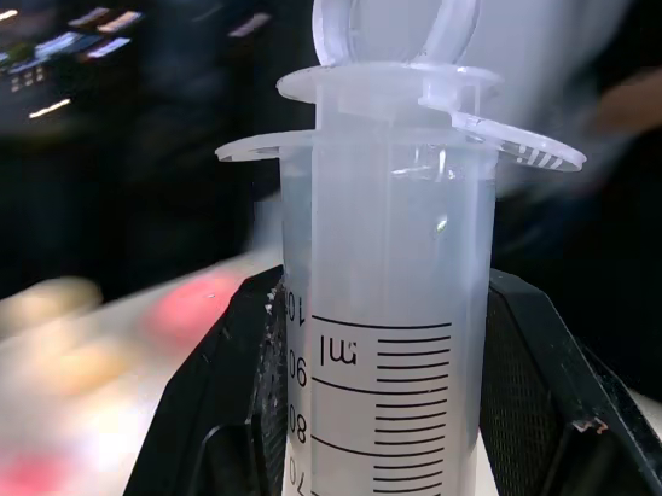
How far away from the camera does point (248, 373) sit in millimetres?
67

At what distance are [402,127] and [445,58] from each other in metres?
0.02

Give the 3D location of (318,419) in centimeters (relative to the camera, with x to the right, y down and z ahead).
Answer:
(-0.2, 2.9, 8.1)

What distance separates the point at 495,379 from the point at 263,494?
0.138 ft

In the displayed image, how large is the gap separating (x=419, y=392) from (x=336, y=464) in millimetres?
20

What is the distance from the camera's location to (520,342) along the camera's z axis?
71 millimetres

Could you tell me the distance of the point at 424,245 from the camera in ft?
0.24

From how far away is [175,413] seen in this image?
0.06 meters

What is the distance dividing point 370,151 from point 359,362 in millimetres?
33

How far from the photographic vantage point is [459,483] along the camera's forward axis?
0.08 m

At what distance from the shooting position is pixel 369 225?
7.3 centimetres

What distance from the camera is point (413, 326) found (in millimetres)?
74

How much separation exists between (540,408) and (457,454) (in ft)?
0.08

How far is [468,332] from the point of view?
77mm

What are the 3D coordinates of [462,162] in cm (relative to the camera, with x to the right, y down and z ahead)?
(2.0, -1.3, 7.3)

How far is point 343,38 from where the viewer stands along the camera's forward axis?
0.08m

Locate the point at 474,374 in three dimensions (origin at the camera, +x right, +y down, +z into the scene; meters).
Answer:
(0.024, 0.022, 0.081)

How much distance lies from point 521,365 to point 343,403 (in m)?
0.03
